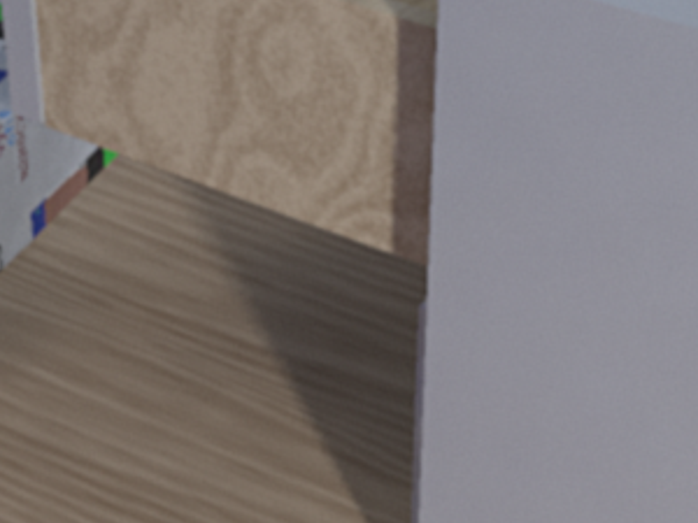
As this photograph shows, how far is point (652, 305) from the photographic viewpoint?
0.493m

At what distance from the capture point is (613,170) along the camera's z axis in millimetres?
482

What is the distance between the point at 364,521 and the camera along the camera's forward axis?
63.1 centimetres

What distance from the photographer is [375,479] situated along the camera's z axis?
2.129 feet

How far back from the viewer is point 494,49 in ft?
1.594

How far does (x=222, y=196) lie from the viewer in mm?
801
